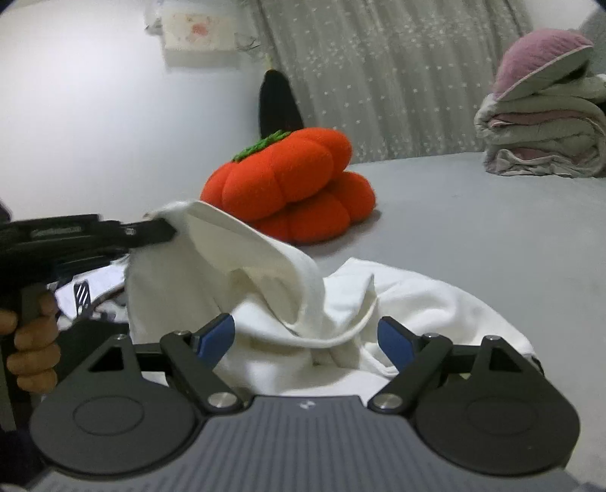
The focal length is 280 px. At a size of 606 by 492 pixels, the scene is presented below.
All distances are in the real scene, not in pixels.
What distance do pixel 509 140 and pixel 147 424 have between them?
91.4 cm

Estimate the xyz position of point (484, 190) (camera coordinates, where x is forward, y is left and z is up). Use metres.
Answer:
(0.582, -0.435, 0.160)

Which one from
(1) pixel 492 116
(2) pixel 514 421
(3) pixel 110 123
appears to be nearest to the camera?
(2) pixel 514 421

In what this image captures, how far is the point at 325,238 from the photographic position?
498 mm

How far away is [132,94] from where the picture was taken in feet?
4.703

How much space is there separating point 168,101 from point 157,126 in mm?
232

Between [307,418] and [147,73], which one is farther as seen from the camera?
[147,73]

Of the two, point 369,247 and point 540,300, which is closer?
point 540,300

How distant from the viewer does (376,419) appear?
5.1 cm

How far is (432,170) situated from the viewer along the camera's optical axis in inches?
34.76

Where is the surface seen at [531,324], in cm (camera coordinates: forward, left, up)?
(20.7, -22.1, -6.7)

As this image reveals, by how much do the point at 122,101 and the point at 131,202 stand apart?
721 mm

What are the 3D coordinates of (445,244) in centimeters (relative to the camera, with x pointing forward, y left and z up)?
(40.7, -21.9, 1.8)

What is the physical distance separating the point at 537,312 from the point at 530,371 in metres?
0.235

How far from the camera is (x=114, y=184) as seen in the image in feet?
4.714

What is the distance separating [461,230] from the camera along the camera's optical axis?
1.429 ft

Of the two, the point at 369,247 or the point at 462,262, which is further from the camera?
the point at 369,247

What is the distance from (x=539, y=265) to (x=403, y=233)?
0.832 ft

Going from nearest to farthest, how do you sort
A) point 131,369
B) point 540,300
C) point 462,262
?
point 131,369 → point 540,300 → point 462,262

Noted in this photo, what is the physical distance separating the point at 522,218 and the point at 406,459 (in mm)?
534

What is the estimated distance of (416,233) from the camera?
471mm

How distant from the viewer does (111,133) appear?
136.9 centimetres

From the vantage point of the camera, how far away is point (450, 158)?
102.9 centimetres
